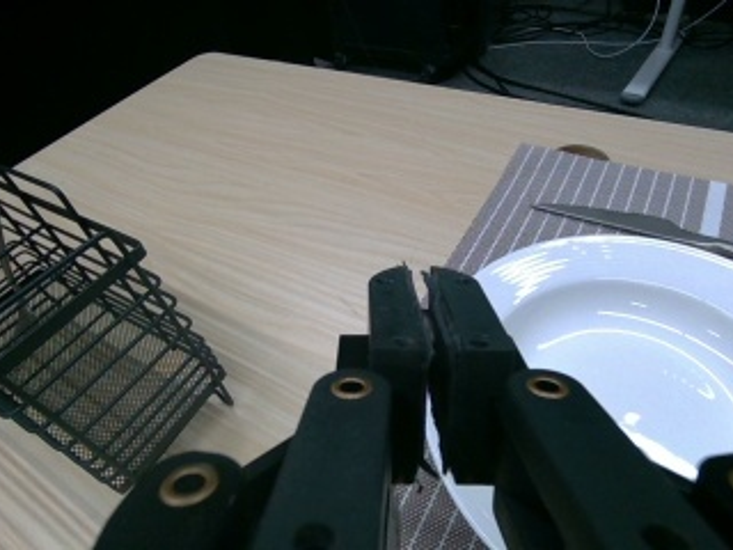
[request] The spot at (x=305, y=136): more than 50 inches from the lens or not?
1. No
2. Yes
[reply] 1.
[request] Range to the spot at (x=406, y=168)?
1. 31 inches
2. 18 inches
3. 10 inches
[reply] 2.
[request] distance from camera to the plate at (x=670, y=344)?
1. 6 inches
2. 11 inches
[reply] 2.
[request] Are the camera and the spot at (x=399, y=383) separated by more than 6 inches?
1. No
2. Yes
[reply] 1.
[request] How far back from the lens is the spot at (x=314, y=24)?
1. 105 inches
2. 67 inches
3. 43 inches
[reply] 2.
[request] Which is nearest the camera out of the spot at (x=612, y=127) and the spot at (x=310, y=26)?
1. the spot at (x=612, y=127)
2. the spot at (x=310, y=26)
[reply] 1.
